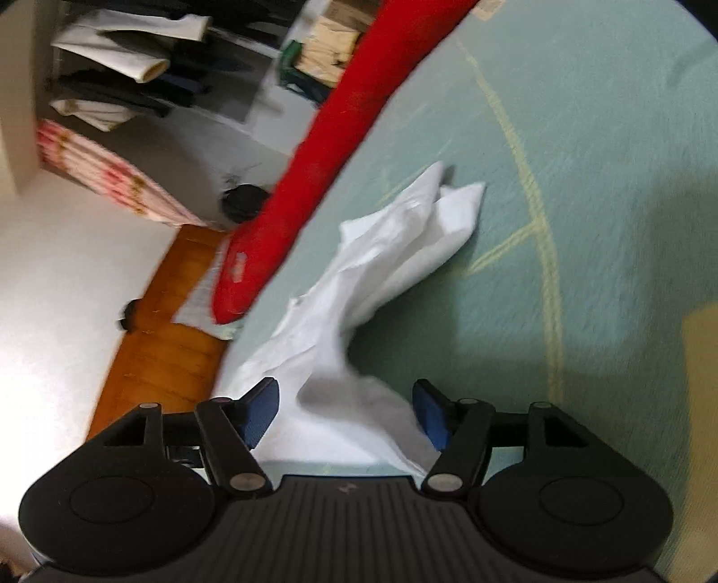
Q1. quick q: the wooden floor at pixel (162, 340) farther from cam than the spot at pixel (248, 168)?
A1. No

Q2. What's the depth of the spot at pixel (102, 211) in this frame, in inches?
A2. 63.1 inches

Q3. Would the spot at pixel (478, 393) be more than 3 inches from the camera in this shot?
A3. Yes

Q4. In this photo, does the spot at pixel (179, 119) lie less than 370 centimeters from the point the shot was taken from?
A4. Yes

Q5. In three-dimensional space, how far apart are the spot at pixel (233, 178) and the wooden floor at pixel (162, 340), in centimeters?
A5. 134.9 centimeters

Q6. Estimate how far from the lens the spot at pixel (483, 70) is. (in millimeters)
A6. 239 millimeters

